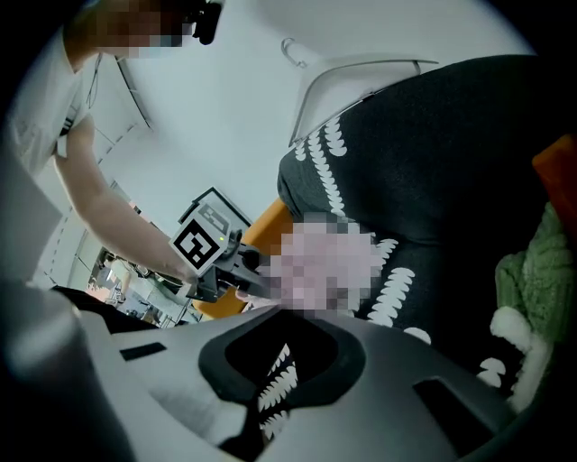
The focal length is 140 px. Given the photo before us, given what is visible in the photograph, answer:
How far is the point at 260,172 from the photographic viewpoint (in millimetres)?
749

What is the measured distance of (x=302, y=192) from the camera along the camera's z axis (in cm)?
44.7

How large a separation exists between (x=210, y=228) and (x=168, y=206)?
2250 millimetres

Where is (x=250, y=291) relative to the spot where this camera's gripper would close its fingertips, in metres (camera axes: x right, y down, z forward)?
(-0.052, 0.036, 0.083)

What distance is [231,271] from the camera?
17.7 cm

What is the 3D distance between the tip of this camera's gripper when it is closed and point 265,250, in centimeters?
40.5

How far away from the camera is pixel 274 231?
0.514 metres

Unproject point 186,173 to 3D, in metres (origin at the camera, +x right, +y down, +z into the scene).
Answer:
(-1.520, -0.847, 1.633)

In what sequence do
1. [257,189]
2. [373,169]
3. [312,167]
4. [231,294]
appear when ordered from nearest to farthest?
[373,169] → [312,167] → [231,294] → [257,189]

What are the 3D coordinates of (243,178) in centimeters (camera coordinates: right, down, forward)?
(-34.4, -40.0, 96.0)

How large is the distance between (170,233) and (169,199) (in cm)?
49.6

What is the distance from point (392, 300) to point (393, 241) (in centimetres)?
15.2

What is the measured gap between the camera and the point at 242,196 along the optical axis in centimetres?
133.6

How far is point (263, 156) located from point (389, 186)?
22.52 inches

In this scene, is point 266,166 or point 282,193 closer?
point 282,193

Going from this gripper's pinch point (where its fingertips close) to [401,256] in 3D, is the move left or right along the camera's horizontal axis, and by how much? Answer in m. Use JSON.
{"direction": "right", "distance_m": 0.241}

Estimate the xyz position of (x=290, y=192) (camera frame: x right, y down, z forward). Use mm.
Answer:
(5, -146, 503)

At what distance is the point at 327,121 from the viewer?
270 millimetres

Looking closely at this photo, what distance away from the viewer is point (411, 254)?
0.220m

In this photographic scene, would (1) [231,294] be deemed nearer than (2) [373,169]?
No

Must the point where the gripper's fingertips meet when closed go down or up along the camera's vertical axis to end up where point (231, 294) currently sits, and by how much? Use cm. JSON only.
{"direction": "down", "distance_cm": 19.1}

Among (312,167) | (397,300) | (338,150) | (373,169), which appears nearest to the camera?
(397,300)

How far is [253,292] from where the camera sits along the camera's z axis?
0.624ft

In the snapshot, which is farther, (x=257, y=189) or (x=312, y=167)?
(x=257, y=189)

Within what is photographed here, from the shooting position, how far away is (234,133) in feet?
1.907

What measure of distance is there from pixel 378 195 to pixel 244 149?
0.694 meters

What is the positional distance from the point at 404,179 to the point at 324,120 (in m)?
0.239
